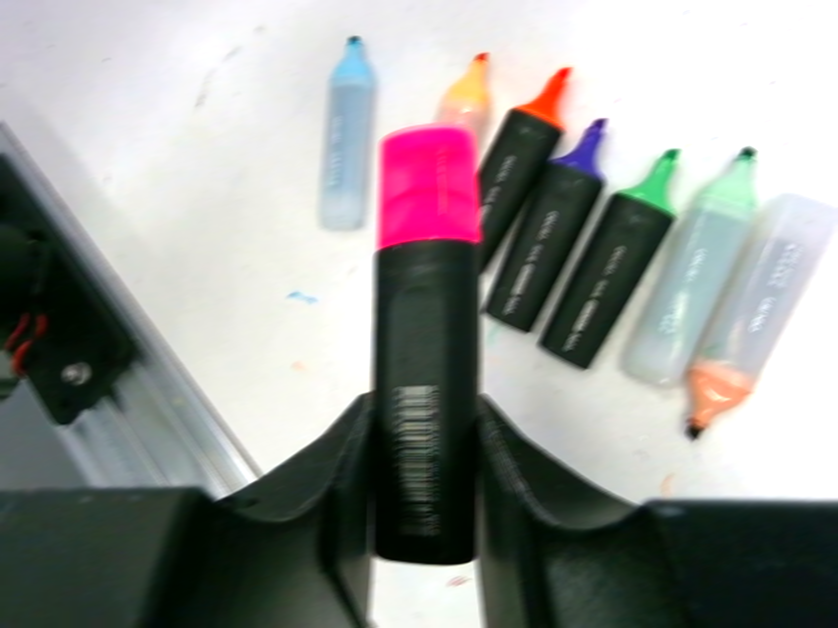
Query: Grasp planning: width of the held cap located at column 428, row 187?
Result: roughly 24 millimetres
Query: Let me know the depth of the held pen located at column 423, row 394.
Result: Close to 114 millimetres.
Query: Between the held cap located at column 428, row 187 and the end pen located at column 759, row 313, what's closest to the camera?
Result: Looks like the held cap.
